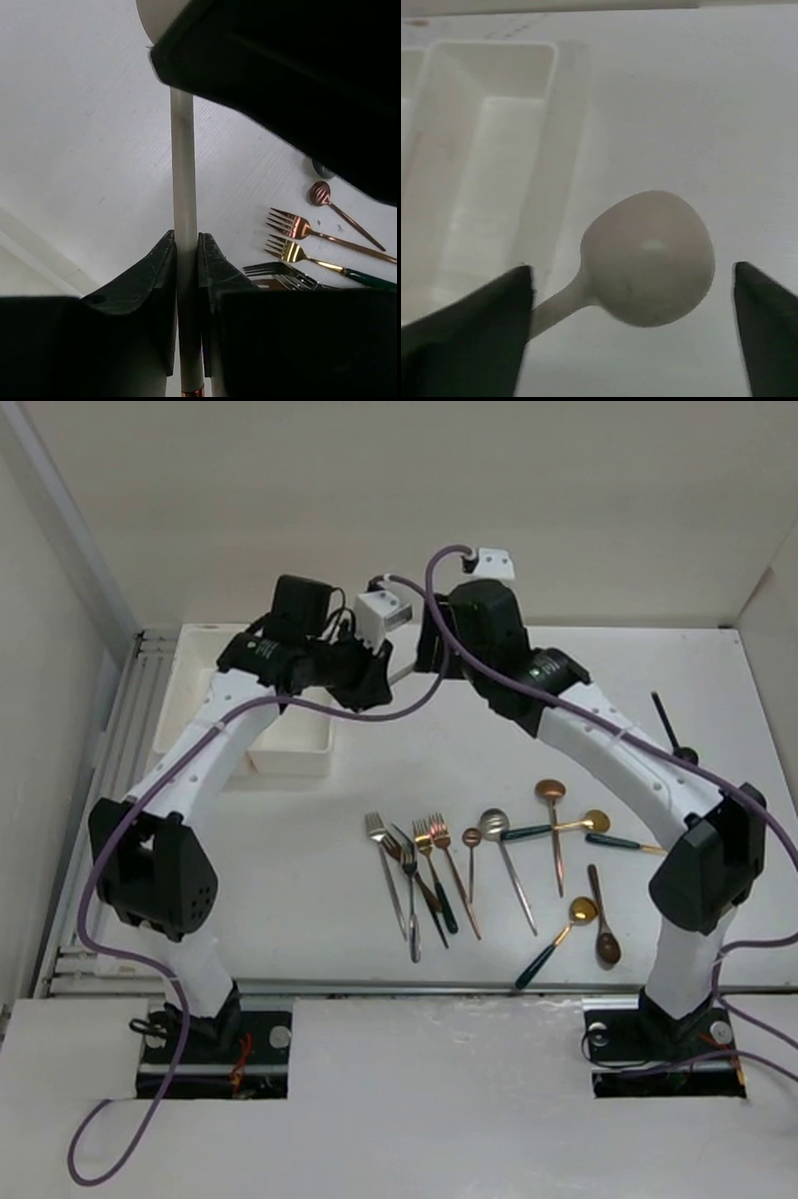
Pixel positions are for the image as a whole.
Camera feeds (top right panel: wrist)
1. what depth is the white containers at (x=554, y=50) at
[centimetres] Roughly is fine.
41 cm
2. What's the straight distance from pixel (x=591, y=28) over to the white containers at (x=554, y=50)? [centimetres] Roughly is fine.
13 cm
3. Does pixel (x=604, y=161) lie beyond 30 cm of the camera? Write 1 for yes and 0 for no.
1
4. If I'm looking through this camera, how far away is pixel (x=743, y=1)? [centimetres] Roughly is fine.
45 cm
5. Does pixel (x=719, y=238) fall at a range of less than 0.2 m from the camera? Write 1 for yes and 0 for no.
0
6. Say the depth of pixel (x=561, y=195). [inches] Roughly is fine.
18 in
